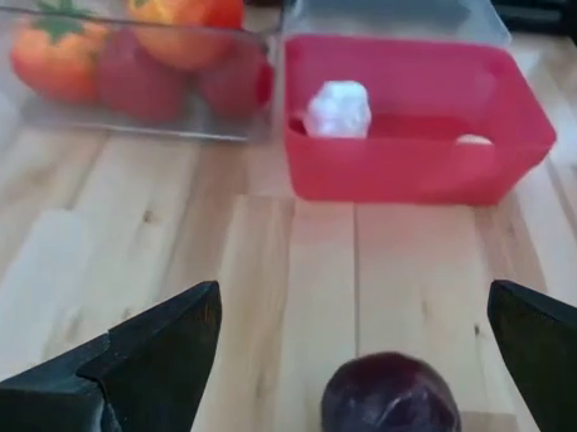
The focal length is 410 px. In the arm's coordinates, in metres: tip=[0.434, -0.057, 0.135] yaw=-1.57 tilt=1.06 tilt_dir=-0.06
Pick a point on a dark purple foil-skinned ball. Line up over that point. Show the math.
Dark purple foil-skinned ball: pixel (391, 413)
Where the gripper would land: (317, 418)
Error right in the image ≈ 0.030 m
Error up in the image ≈ -0.003 m
Image right, in the arm's axes = (cos(yaw), sin(yaw)) = (cos(-1.57), sin(-1.57)) = (0.001, -1.000)
Image up, in the arm's axes = (-sin(yaw), cos(yaw)) = (1.000, 0.001)
Move = error right × image right + error up × image up = 0.030 × (0.001, -1.000) + (-0.003) × (1.000, 0.001) = (-0.003, -0.030) m
Goal = tip + move = (0.434, -0.057) + (-0.003, -0.030) = (0.431, -0.087) m
Length of the move = √((-0.003)² + (-0.030)²) = 0.030 m
Lined up already (within 0.02 m)? 0.030 ≥ 0.02, so no
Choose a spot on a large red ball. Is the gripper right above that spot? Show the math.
Large red ball: pixel (141, 87)
Where the gripper would land: (317, 418)
Error right in the image ≈ -0.131 m
Error up in the image ≈ 0.213 m
Image right, in the arm's axes = (cos(yaw), sin(yaw)) = (cos(-1.57), sin(-1.57)) = (0.001, -1.000)
Image up, in the arm's axes = (-sin(yaw), cos(yaw)) = (1.000, 0.001)
Move = error right × image right + error up × image up = -0.131 × (0.001, -1.000) + 0.213 × (1.000, 0.001) = (0.213, 0.131) m
Goal = tip + move = (0.434, -0.057) + (0.213, 0.131) = (0.647, 0.074) m
Length of the move = √(0.213² + 0.131²) = 0.250 m
Lined up (within 0.02 m)? 0.250 ≥ 0.02, so no
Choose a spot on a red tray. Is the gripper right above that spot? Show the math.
Red tray: pixel (449, 92)
Where the gripper would land: (317, 418)
Error right in the image ≈ 0.115 m
Error up in the image ≈ 0.272 m
Image right, in the arm's axes = (cos(yaw), sin(yaw)) = (cos(-1.57), sin(-1.57)) = (0.001, -1.000)
Image up, in the arm's axes = (-sin(yaw), cos(yaw)) = (1.000, 0.001)
Move = error right × image right + error up × image up = 0.115 × (0.001, -1.000) + 0.272 × (1.000, 0.001) = (0.272, -0.115) m
Goal = tip + move = (0.434, -0.057) + (0.272, -0.115) = (0.706, -0.172) m
Length of the move = √(0.272² + (-0.115)²) = 0.295 m
Lined up (within 0.02 m)? 0.295 ≥ 0.02, so no
